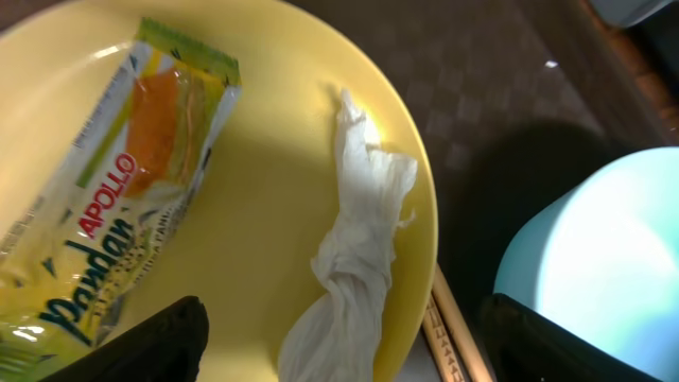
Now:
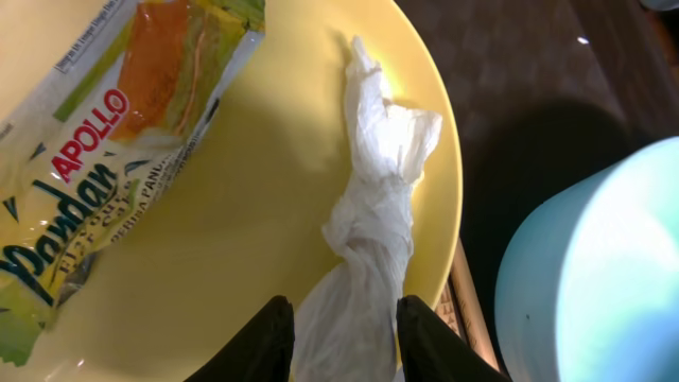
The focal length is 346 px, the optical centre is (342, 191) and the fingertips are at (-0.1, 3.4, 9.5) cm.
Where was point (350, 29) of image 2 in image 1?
[337, 81]
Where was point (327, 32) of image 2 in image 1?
[317, 84]
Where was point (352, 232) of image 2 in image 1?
[334, 267]
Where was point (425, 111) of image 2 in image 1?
[403, 156]
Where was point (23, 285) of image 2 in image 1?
[66, 332]
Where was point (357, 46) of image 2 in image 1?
[344, 97]
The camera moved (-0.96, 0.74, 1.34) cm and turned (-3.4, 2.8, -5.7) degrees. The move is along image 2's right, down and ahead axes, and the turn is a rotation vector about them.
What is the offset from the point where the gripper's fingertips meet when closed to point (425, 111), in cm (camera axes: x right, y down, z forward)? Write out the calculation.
Match in image 1: (403, 156)
Lens distortion: small
Without the rotation = (403, 156) rotated by (3.4, -2.8, 5.7) degrees = (390, 141)
Parallax in x = 390 - 425 = -35 px
Pixels from centre = 390 - 342 = 48 px
Depth = (focal length × move right - pixels from centre × move ahead) / parallax = (346 × (-0.96) - 48 × 1.34) / (-35) = (-332.16 - 64.32) / (-35) = -396.48 / (-35) = 11.3 cm
Right of the camera = (x - centre x) × depth / focal length = (425 - 342) × 11.3 / 346 = 2.7 cm
Down from the camera = (y - centre y) × depth / focal length = (111 - 191) × 11.3 / 346 = -2.6 cm
From the fingertips = (right, down, depth) - fingertips = (2.7, -2.6, 11.3) - (-0.1, 3.4, 9.5) = (2.8, -6.0, 1.8) cm
Would the fingertips close on that exact spot? no
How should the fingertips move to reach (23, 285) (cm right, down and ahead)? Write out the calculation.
Match in image 1: (66, 332)
Lens distortion: small
Without the rotation = (66, 332) rotated by (3.4, -2.8, 5.7) degrees = (31, 285)
Parallax in x = 31 - 23 = 8 px, too small to triangulate
Estimated depth ≈ 8.9 cm
Right of the camera = (x - centre x) × depth / focal length = (23 - 342) × 8.9 / 346 = -8.2 cm
Down from the camera = (y - centre y) × depth / focal length = (285 - 191) × 8.9 / 346 = 2.4 cm
From the fingertips = (right, down, depth) - fingertips = (-8.2, 2.4, 8.9) - (-0.1, 3.4, 9.5) = (-8.1, -1.0, -0.6) cm
Would the fingertips close on that exact spot? no
